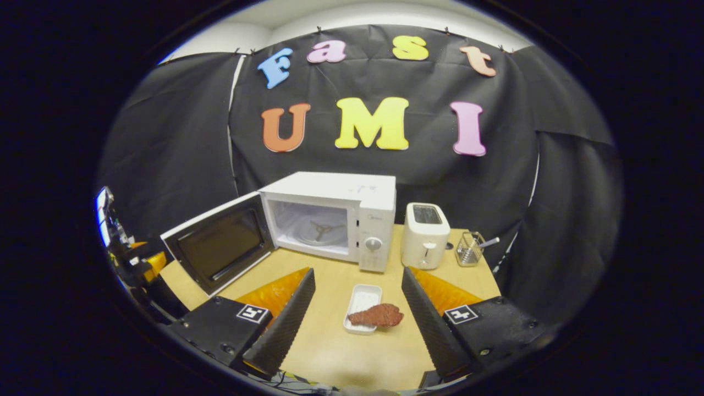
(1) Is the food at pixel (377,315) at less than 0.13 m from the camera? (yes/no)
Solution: No
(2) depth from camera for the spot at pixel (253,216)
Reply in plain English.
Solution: Its depth is about 0.478 m.
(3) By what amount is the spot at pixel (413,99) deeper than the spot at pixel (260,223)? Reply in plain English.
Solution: The spot at pixel (413,99) is farther by 0.168 m.
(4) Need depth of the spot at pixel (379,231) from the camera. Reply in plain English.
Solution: Depth: 0.414 m.
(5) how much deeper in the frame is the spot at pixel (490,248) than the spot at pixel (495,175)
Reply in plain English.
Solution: Around 0.111 m, I think.
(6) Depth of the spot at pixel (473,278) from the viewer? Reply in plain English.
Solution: I'd say 0.401 m.
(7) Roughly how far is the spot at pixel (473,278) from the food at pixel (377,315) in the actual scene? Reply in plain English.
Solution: It comes to 0.347 m.
